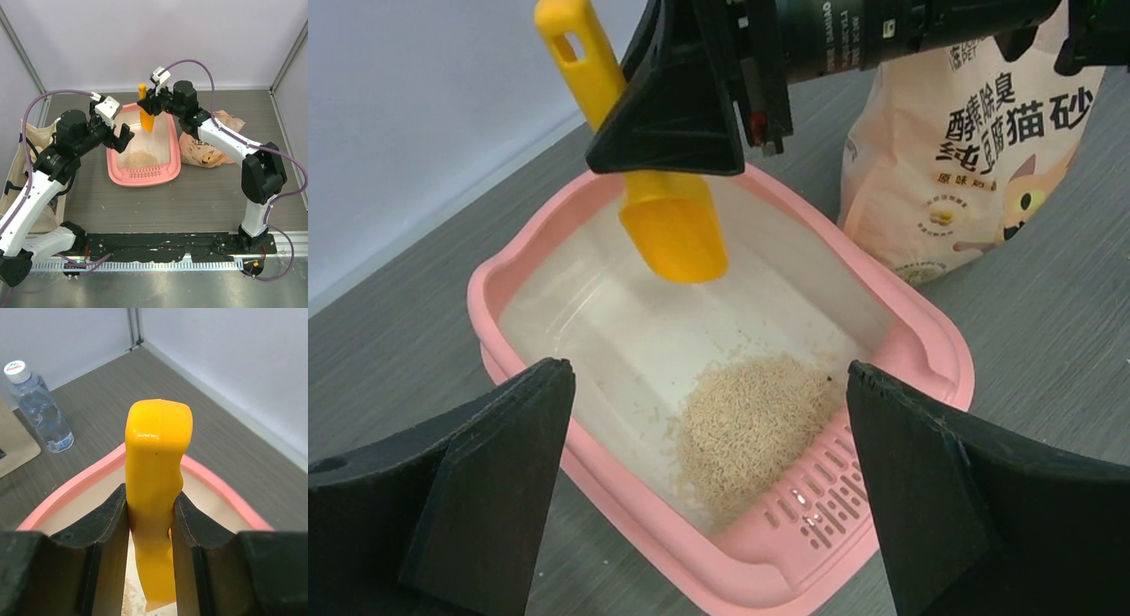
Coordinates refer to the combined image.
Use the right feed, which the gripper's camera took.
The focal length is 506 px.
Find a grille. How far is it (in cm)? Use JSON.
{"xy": [819, 505], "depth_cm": 34.2}
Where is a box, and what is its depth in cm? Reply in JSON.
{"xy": [789, 301], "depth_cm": 49.7}
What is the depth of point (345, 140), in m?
0.494
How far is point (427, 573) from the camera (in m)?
0.075
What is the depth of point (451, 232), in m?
0.578
